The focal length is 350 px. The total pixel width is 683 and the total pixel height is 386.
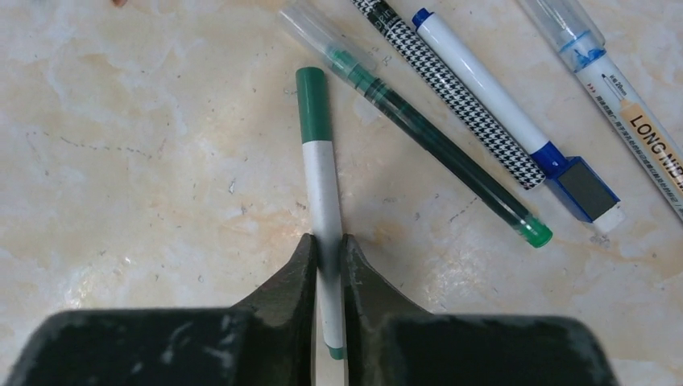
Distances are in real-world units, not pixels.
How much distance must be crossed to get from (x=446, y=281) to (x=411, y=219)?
30 mm

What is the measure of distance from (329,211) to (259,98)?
0.194ft

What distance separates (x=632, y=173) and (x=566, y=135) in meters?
0.03

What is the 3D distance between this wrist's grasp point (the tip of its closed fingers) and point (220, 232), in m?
0.05

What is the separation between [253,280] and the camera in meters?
0.16

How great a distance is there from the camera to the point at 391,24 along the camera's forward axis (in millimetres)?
138

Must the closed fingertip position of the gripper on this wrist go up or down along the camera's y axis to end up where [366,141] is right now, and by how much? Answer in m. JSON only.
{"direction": "up", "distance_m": 0.043}

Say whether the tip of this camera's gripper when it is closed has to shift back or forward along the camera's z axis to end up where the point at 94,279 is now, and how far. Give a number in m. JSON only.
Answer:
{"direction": "forward", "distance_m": 0.022}

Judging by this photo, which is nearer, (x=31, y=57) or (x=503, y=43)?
(x=503, y=43)

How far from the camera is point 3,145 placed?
0.566 ft

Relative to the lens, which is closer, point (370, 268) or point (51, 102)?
point (370, 268)

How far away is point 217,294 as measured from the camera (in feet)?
0.53

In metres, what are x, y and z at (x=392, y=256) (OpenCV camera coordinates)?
(0.022, 0.027, 0.150)

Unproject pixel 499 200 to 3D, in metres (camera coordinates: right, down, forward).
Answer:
(0.062, 0.002, 0.136)

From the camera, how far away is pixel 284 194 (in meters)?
0.15

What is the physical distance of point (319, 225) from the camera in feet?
0.48

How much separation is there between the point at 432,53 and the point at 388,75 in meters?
0.02

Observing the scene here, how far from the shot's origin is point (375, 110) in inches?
5.82

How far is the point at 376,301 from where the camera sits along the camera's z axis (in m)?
0.08

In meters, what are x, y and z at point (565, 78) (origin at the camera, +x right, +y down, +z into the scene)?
(0.089, -0.047, 0.137)

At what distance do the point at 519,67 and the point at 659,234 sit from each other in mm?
86

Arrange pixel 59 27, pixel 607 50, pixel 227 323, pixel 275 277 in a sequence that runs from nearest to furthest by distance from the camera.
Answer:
pixel 227 323 < pixel 275 277 < pixel 607 50 < pixel 59 27

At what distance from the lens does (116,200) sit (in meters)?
0.17

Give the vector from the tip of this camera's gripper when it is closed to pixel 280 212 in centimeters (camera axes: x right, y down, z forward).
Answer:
(-2.3, -1.3, 0.7)

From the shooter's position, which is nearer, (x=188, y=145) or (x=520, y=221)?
(x=520, y=221)

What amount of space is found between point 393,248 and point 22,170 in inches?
7.34

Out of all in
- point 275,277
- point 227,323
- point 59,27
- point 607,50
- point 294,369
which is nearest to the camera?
point 227,323
